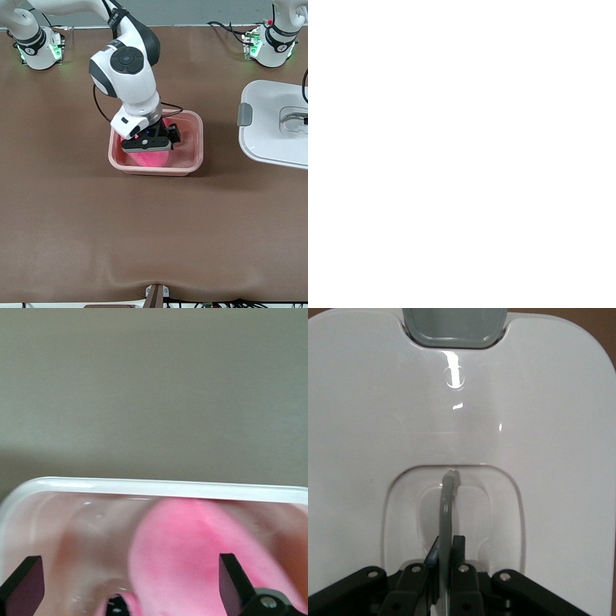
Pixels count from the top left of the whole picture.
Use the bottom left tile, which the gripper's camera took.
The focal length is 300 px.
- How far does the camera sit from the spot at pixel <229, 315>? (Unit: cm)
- About 38.8 cm
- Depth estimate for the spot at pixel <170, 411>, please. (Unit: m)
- About 0.399 m
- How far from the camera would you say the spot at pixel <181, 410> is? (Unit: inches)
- About 15.6 in
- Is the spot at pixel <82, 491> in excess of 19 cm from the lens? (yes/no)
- Yes
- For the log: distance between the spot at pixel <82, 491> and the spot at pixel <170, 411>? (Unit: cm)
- About 17.7 cm
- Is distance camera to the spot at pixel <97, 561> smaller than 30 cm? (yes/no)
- No
